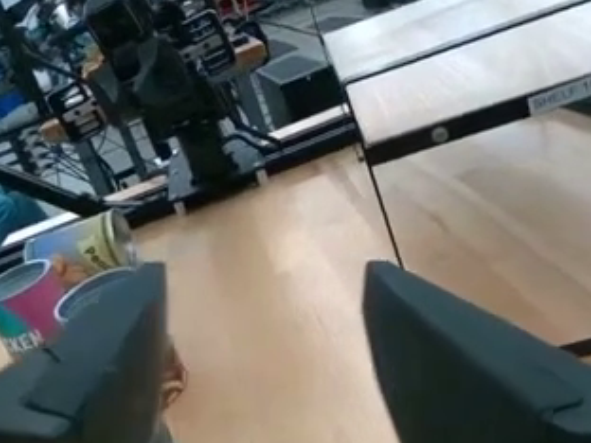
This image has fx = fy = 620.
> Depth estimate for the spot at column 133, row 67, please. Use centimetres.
57.6 centimetres or so.
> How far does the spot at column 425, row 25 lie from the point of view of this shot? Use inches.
Estimated at 20.8 inches.
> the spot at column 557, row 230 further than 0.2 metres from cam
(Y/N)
Y.
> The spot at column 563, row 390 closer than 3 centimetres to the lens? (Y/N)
N.
